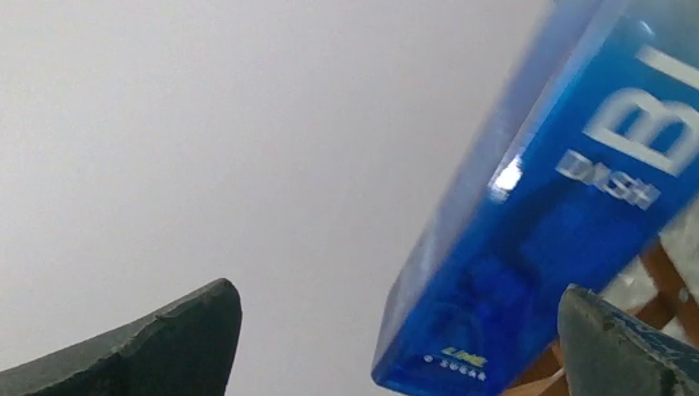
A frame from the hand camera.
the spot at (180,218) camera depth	63.4 centimeters.
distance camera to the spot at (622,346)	10.0 centimeters.
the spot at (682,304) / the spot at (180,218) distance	49.5 centimeters.
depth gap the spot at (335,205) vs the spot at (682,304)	28.8 centimeters.
